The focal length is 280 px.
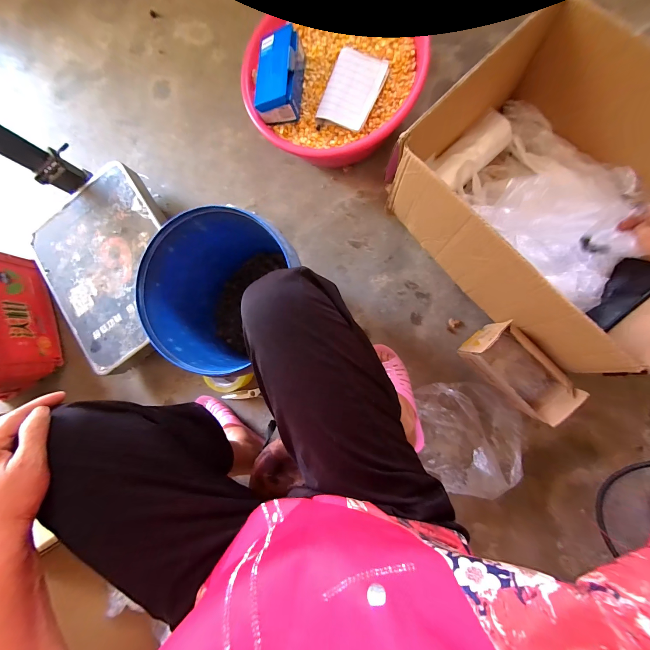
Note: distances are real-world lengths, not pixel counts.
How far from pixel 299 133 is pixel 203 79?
0.419 meters

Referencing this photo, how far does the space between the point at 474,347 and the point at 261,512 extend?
1.428 ft

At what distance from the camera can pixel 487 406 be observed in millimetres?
565

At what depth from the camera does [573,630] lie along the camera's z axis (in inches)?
5.36

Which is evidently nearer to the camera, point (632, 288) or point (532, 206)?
point (532, 206)

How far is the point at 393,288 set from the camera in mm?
641

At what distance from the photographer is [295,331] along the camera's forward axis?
281mm

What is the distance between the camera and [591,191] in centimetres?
51.5

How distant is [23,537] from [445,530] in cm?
40.9

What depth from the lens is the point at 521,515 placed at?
58.1 centimetres

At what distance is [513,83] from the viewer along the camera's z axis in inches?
21.29

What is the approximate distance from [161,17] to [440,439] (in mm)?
1290

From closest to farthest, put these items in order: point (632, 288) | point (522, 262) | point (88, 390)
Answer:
point (522, 262), point (632, 288), point (88, 390)

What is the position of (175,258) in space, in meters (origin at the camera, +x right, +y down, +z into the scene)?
(-0.264, -0.117, 0.500)

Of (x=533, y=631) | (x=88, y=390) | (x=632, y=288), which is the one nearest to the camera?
(x=533, y=631)

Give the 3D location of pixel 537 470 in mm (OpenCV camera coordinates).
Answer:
(447, 306, 592)

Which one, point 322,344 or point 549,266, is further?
point 549,266

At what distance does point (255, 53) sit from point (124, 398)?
850 millimetres

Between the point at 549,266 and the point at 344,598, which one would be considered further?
the point at 549,266

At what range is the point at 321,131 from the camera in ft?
1.868

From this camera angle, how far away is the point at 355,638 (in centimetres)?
14.5

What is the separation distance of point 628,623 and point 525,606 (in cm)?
4.2

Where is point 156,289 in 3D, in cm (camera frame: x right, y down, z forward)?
(-28.7, -6.0, 48.0)
